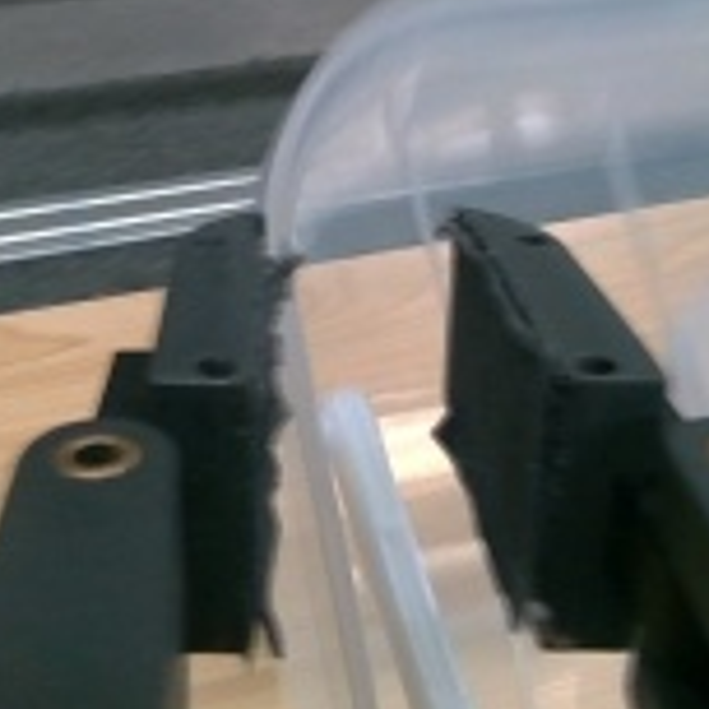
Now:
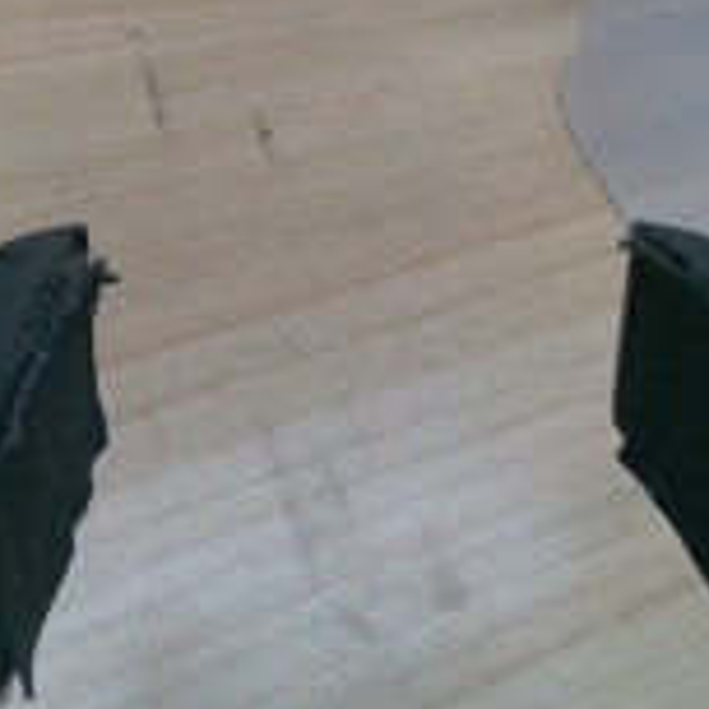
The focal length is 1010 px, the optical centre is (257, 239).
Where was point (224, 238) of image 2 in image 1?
out of view
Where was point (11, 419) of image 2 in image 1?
on the gripper
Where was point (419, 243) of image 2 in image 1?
out of view
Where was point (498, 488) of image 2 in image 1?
out of view
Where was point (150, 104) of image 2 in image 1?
out of view
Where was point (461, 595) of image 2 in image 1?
out of view
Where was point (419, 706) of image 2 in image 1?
out of view
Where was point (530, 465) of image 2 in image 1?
out of view
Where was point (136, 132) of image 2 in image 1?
out of view
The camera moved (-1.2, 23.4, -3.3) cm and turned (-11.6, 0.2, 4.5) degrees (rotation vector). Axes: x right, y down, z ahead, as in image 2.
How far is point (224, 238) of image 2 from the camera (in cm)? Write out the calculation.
Same point in image 1: out of view, so can't triangulate
Depth ≈ 20.7 cm
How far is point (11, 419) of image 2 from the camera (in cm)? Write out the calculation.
Same point in image 1: it moves with the camera, so can't triangulate
Depth ≈ 7.7 cm
